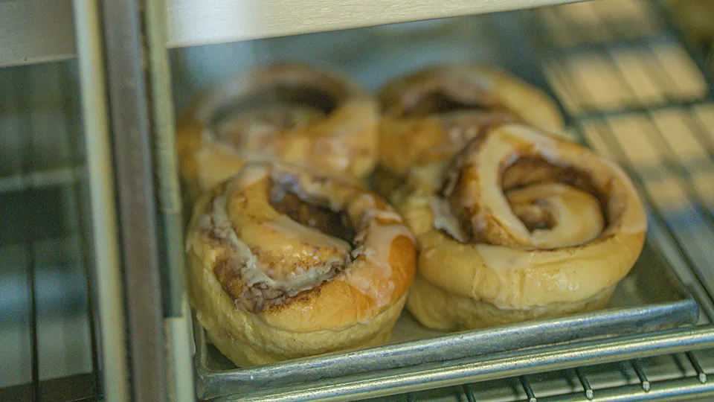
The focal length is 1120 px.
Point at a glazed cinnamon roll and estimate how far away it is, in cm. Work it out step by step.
Location: (519, 231)
Opposite edges: (421, 251), (642, 206)
Size in the image = √((642 − 421)² + (251 − 206)²) = 226 px
True size ≈ 9.5 cm
Depth = focal length × true size / size in the image = 1120 × 9.5 / 226 = 47.1 cm
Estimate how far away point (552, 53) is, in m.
0.67
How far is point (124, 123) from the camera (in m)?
0.36
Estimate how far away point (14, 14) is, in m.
0.37
